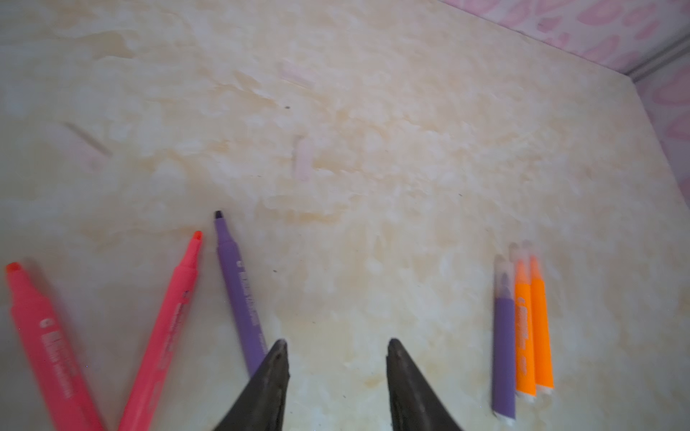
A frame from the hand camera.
<question>How far from the camera would you say the orange marker pen located at column 147, row 388 is?
Options: 89 mm | 143 mm | 55 mm</question>
<answer>143 mm</answer>
<question>How far from the camera would you say the purple pen located at column 235, row 279 is?
Options: 173 mm | 271 mm</question>
<answer>173 mm</answer>
<question>Report the orange marker pen located at column 147, row 388's offset above or below the gripper's aim line in the gripper's frame.
Options: up 62 mm | down 62 mm</question>
<answer>down 62 mm</answer>
<question>Before grasping the orange marker pen located at column 147, row 388, should you move the gripper right?
Options: No | Yes</question>
<answer>No</answer>
<question>How far across, left or right, is the purple pen located at column 235, row 279 from the jaws?
Options: right 70 mm | left 70 mm</question>
<answer>left 70 mm</answer>
